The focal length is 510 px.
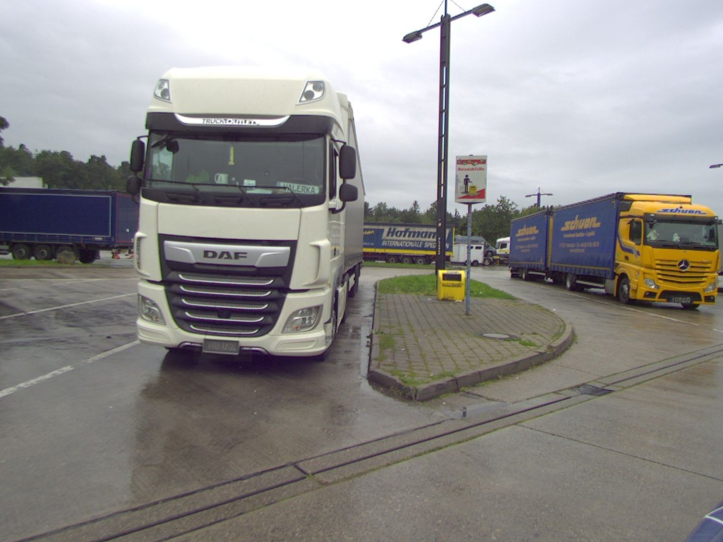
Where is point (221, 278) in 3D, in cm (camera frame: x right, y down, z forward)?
(-172, 8, 609)

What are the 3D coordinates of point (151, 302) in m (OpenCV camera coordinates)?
(-2.68, 0.38, 6.27)

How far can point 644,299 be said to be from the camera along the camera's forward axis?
20979mm

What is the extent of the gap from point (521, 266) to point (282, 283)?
3288 centimetres

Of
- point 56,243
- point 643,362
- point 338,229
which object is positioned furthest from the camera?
point 56,243

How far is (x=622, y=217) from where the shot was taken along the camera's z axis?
20.4 metres

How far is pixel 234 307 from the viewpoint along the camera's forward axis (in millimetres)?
6070

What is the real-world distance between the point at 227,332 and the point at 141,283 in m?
1.27

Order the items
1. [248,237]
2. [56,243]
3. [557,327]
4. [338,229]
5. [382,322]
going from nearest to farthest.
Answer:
[248,237], [338,229], [382,322], [557,327], [56,243]

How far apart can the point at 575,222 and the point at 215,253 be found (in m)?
22.4

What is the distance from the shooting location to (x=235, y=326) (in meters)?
6.19

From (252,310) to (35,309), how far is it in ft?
22.6

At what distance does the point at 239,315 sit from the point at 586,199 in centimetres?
2115

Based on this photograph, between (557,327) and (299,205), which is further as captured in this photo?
(557,327)

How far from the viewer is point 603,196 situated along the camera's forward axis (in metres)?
22.2

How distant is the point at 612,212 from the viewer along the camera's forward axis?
69.2 feet

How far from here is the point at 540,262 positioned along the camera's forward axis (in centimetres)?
3011

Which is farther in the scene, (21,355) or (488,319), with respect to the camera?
(488,319)

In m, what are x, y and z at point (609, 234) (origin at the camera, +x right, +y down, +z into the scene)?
(9.72, -1.38, 21.32)

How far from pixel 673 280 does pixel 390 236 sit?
3128 cm

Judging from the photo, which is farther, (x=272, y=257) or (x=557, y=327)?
(x=557, y=327)

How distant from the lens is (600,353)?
877 cm

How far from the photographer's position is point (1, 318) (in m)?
8.83
